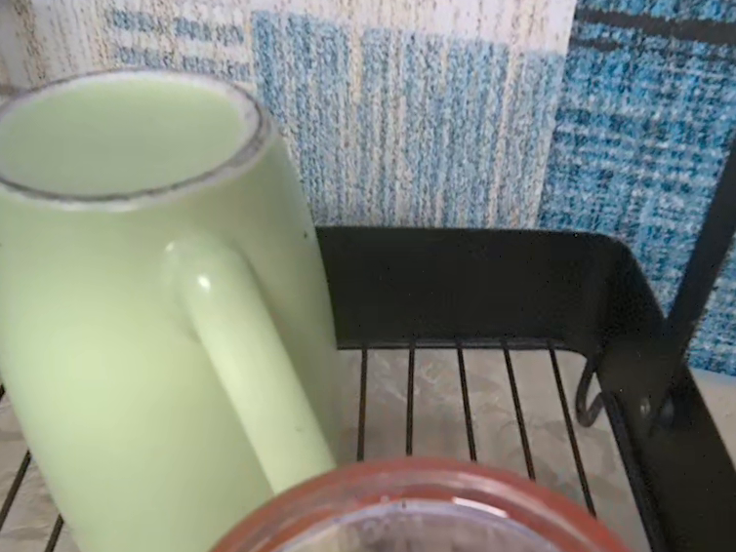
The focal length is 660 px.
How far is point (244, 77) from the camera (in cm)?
28.8
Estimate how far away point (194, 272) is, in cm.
12.2
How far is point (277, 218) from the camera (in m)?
0.14
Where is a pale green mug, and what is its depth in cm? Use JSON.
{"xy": [115, 362], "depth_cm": 13.0}
